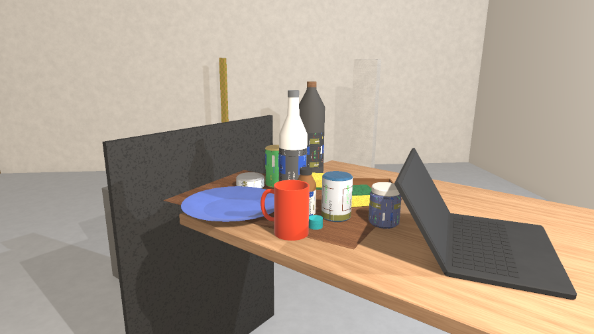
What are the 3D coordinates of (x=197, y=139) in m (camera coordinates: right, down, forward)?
(-0.350, -0.097, 1.417)

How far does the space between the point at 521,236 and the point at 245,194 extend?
68.9 cm

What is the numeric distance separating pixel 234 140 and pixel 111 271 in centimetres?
136.7

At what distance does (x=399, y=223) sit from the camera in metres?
0.971

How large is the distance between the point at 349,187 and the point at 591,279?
1.624 ft

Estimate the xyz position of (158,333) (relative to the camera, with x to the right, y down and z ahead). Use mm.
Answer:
(-490, 591, 1425)

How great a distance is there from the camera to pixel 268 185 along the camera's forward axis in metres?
1.225

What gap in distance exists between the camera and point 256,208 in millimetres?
1047

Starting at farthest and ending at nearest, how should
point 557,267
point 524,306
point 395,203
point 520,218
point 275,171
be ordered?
point 275,171, point 520,218, point 395,203, point 557,267, point 524,306

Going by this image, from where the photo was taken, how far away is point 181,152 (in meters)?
1.372

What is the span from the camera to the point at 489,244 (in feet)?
2.751

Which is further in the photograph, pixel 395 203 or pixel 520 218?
pixel 520 218

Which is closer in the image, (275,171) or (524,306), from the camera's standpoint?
(524,306)

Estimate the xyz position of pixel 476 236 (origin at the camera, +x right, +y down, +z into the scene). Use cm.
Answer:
(38.9, 15.2, 87.2)

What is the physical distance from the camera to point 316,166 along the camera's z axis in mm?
1296

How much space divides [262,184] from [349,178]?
1.132 feet

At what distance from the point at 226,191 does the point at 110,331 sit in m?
1.179

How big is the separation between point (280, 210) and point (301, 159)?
238 millimetres

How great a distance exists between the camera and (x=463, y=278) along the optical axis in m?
0.726

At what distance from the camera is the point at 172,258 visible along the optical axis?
1.415m

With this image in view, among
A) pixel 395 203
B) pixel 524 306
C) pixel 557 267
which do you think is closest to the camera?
pixel 524 306

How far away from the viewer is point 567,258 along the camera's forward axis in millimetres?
810
